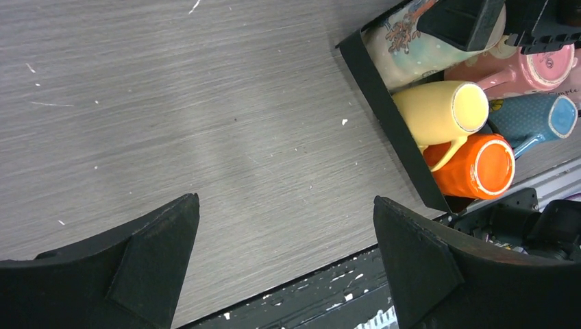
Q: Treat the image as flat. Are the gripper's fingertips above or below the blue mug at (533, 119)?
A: below
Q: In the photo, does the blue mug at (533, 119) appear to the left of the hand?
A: no
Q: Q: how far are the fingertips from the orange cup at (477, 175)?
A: 12.2 inches
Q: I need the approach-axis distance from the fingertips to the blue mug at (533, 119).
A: 8.1 inches
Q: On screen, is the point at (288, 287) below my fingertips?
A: yes
